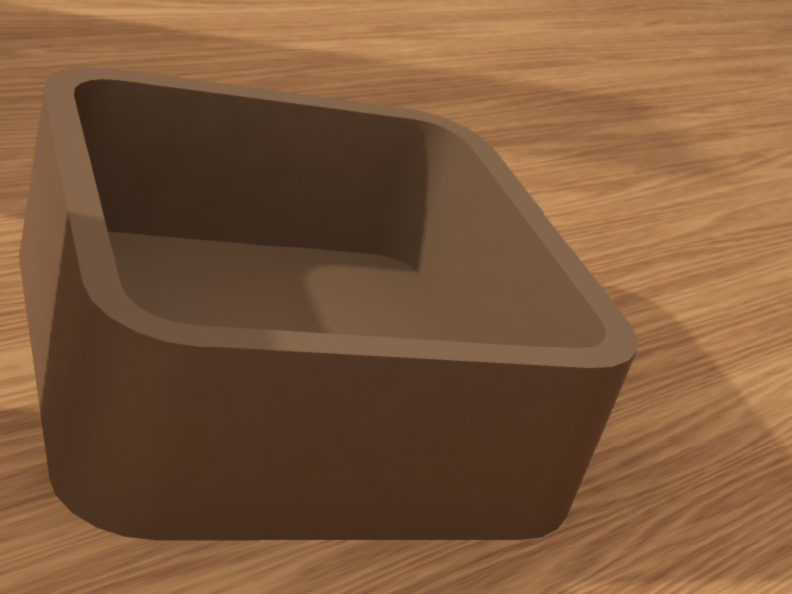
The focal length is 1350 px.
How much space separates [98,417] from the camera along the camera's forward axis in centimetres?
25.7

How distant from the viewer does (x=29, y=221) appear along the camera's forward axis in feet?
1.090

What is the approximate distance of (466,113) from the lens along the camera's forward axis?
525 millimetres

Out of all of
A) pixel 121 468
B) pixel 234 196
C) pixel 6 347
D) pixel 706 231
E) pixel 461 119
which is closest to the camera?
pixel 121 468

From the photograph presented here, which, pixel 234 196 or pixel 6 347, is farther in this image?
pixel 234 196

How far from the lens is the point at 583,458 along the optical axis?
297 mm

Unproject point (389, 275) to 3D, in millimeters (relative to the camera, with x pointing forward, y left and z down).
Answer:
(386, 2, -6)

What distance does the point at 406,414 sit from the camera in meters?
0.271

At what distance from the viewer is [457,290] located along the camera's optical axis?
1.209ft

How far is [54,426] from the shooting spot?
0.898ft

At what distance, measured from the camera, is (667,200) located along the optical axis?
502mm

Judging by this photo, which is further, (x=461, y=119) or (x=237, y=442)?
(x=461, y=119)

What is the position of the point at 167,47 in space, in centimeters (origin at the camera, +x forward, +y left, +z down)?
(50.1, 8.5, -9.3)

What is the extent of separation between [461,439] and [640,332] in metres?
0.140

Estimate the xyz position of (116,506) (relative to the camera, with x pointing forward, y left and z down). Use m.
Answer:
(0.265, 0.055, 0.041)

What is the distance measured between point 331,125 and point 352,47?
7.76 inches

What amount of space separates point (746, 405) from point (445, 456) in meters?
0.136

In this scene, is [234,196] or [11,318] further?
[234,196]

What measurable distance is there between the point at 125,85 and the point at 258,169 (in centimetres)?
4.4

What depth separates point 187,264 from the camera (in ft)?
1.182

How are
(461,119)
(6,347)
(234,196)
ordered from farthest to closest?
(461,119)
(234,196)
(6,347)

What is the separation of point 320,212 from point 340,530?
0.123 m

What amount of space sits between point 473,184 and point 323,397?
0.389ft
